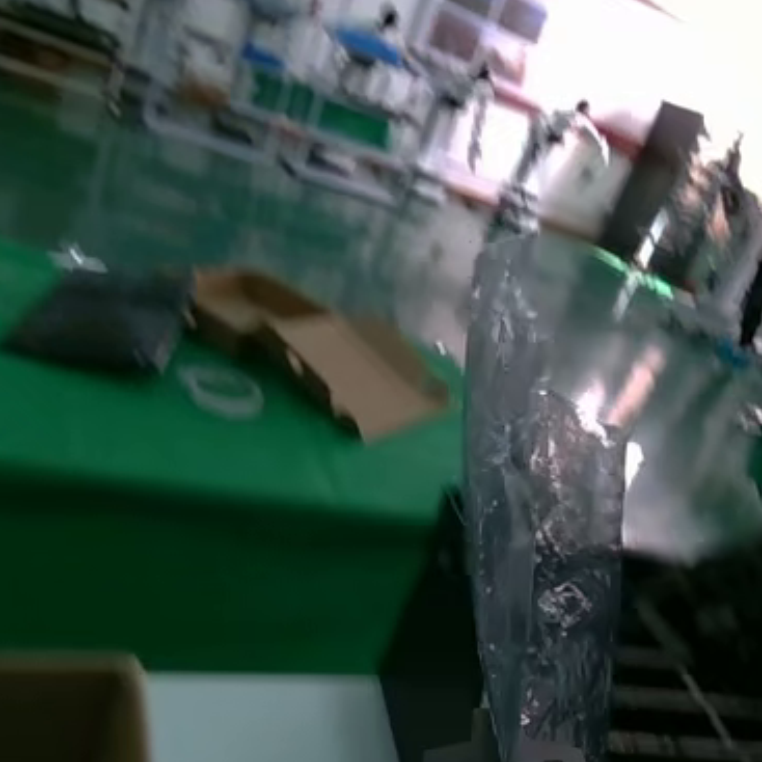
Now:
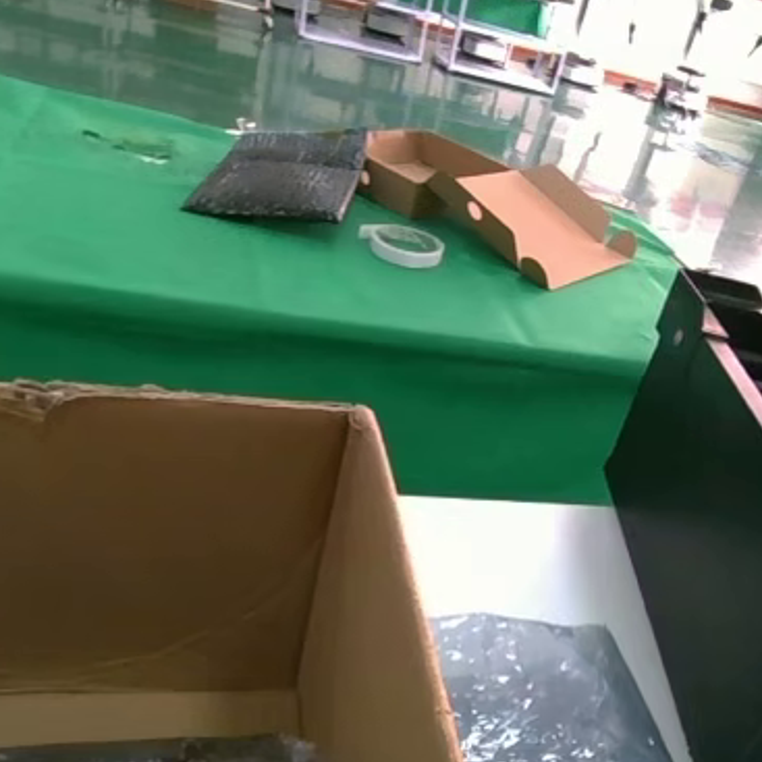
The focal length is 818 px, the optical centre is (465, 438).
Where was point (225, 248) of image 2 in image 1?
[36, 395]
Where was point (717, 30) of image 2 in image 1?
[549, 160]
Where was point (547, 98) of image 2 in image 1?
[391, 208]
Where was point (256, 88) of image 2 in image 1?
[96, 170]
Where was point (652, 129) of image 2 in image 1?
[490, 245]
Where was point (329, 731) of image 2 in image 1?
out of view
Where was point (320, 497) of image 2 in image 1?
[90, 738]
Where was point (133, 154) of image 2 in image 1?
out of view
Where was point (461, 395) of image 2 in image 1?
[269, 548]
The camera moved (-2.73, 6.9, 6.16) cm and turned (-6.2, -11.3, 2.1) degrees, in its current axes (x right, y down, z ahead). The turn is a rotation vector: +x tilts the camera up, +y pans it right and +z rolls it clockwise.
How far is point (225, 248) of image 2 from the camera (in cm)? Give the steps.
Same point in image 1: (36, 395)
Lens distortion: small
Without the rotation = (36, 395) rotated by (6.2, 11.3, -2.1) degrees = (219, 324)
Shift in y = 324 - 248 = 76 px
Pixels from centre = 324 - 438 = -114 px
Depth = (focal length * move down - pixels from centre * move ahead) / shift = (818 * 6.9 - (-114) * 6.16) / 76 = (5644.2 - (-702.24)) / 76 = 6346.44 / 76 = 83.5 cm
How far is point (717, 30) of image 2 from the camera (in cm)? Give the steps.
Same point in image 1: (549, 160)
Lens distortion: small
Without the rotation = (549, 160) rotated by (6.2, 11.3, -2.1) degrees = (713, 37)
Shift in y = 37 - 30 = 7 px, too small to triangulate
Depth by eye: about 737.5 cm
